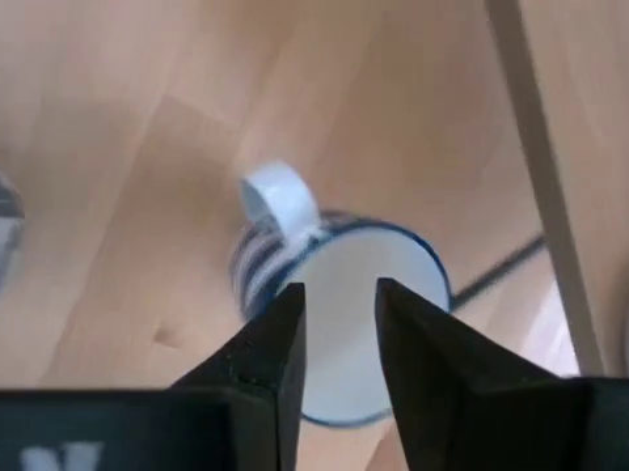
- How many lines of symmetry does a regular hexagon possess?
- A regular hexagon possesses six lines of symmetry.
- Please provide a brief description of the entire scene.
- A white mug with dark blue stripes and a blue rim is seen on a pale wooden surface, with two black gripper fingers in front of it. A dark strip crosses the right side of the view, and part of a grey object is visible at the left edge. The image is somewhat blurred.
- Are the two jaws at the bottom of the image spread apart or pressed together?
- Spread apart
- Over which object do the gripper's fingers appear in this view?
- A mug
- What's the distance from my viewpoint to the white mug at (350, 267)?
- 15.8 cm
